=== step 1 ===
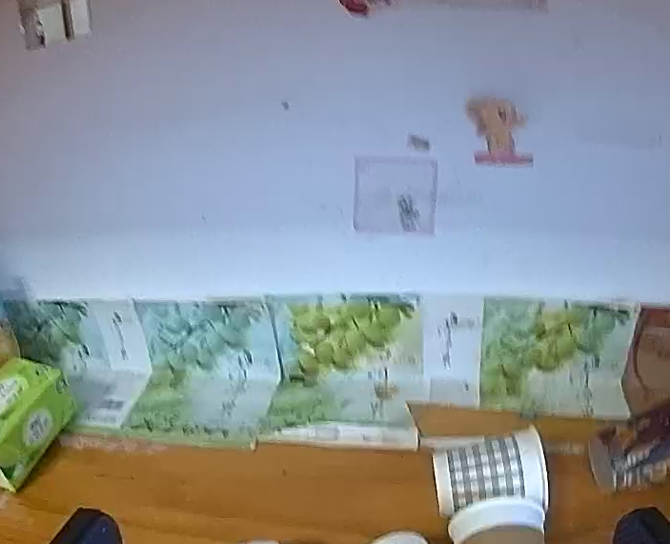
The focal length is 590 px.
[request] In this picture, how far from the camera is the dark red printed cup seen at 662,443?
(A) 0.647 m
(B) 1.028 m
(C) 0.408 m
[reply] C
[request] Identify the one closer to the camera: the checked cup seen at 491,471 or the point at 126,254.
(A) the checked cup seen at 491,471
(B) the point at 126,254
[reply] A
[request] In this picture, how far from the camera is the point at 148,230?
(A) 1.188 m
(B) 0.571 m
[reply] B
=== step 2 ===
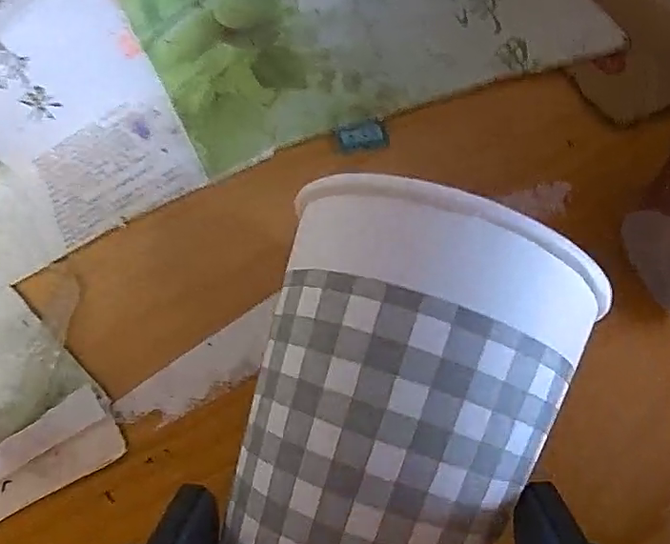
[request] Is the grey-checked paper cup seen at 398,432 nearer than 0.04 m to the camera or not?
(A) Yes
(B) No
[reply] B
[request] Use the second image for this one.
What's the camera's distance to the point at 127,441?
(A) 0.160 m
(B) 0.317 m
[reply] A
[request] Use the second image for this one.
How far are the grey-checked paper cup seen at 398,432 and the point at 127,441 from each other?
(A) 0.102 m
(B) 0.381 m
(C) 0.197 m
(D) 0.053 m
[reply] A
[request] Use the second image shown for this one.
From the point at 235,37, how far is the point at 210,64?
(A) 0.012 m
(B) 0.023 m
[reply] A
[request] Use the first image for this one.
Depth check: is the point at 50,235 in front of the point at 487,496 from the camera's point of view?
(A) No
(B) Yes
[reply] A
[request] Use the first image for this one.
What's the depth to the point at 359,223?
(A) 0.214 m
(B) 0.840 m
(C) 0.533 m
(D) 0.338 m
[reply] C
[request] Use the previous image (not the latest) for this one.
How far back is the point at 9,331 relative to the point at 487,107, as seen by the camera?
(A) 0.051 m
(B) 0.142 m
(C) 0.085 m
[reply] B
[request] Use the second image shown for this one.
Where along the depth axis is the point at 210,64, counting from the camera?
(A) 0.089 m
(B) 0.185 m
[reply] B
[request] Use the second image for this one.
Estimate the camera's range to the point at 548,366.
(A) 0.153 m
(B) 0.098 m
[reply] B
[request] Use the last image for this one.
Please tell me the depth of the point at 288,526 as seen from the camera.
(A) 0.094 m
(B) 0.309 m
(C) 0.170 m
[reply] A
